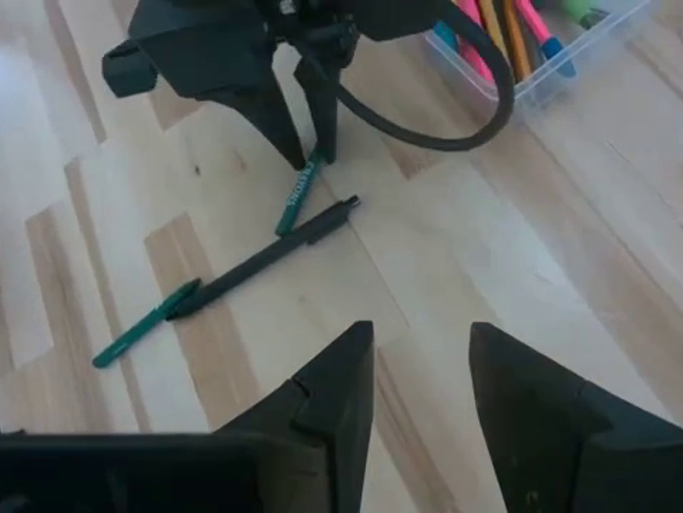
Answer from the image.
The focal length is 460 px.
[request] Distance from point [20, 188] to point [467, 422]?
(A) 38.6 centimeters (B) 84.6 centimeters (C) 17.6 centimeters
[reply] A
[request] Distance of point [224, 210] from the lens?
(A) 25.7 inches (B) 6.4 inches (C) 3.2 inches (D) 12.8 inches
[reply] D
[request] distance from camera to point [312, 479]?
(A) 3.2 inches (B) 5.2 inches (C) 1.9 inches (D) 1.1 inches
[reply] C
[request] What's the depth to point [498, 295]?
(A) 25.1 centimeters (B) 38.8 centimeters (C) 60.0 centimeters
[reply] A
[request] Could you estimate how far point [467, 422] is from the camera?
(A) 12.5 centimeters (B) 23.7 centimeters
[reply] B
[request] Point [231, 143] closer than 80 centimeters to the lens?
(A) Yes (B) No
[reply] A
